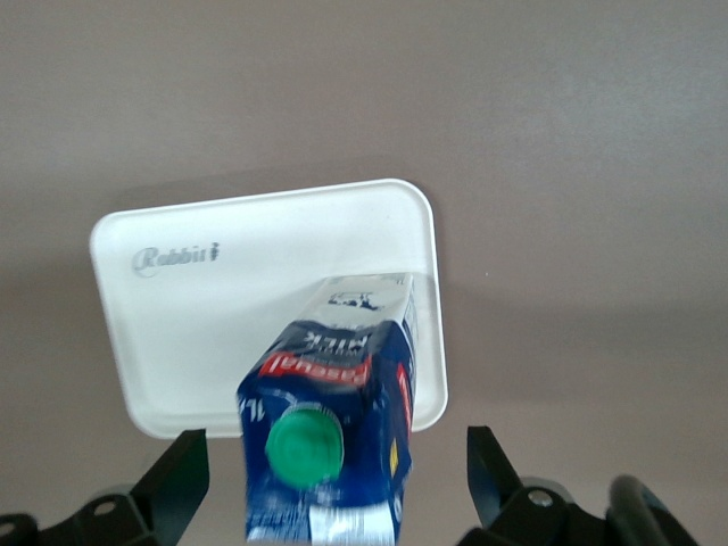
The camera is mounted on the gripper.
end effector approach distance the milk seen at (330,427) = 1.7 cm.
